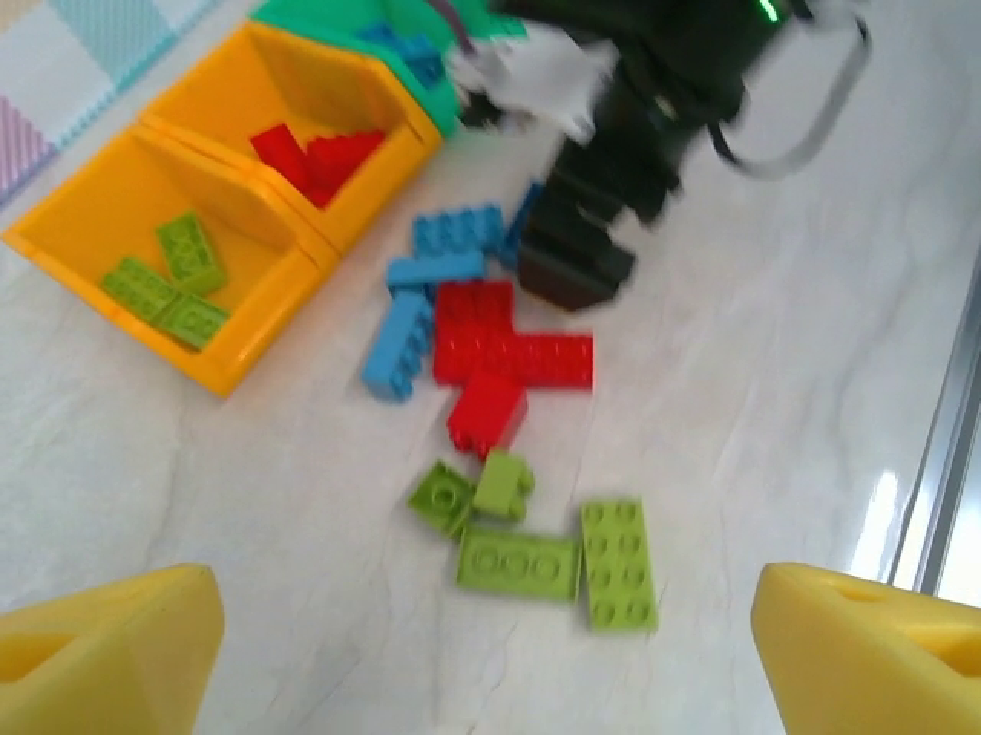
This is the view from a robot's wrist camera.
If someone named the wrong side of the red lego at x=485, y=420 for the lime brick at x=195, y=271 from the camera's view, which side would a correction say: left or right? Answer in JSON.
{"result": "left"}
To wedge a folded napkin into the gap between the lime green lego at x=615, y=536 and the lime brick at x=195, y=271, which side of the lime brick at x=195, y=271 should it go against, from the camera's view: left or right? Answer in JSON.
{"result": "right"}
